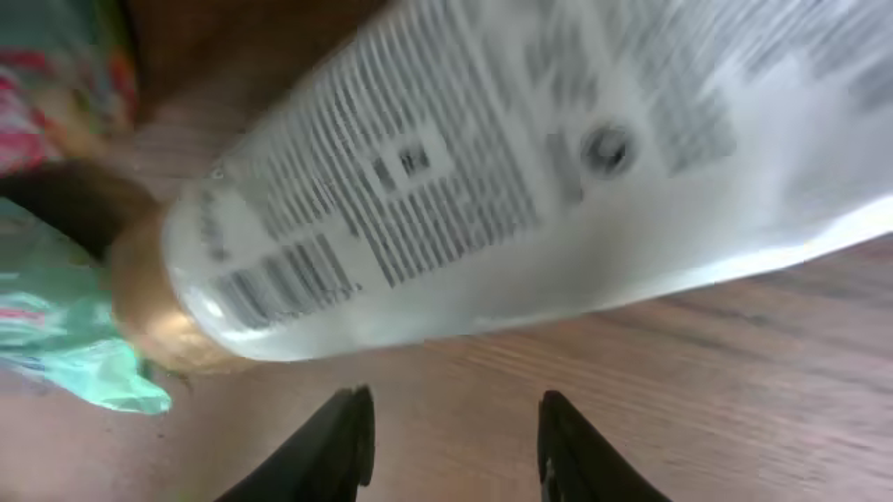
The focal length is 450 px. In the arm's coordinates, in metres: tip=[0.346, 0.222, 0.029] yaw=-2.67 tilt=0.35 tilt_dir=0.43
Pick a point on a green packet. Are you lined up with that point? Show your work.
Green packet: pixel (63, 346)
Going straight down, the gripper lands at: (487, 326)
Gap right in the image: about -0.144 m
Gap up in the image: about -0.024 m
Image right, in the arm's axes = (cos(yaw), sin(yaw)) = (cos(-2.67), sin(-2.67)) = (-0.891, -0.454)
Image up, in the arm's axes = (-sin(yaw), cos(yaw)) = (0.454, -0.891)
Move = gap right * image right + gap up * image up = -0.144 * (-0.891, -0.454) + (-0.024) * (0.454, -0.891) = (0.117, 0.087) m
Goal = tip + move = (0.346, 0.222) + (0.117, 0.087) = (0.463, 0.309) m
Length of the move = sqrt(0.117^2 + 0.087^2) = 0.146 m
Lined up (within 0.02 m)? 0.146 >= 0.02, so no
